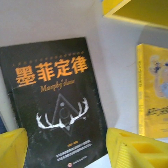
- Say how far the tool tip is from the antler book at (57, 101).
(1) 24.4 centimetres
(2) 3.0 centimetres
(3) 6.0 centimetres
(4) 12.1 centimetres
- 4
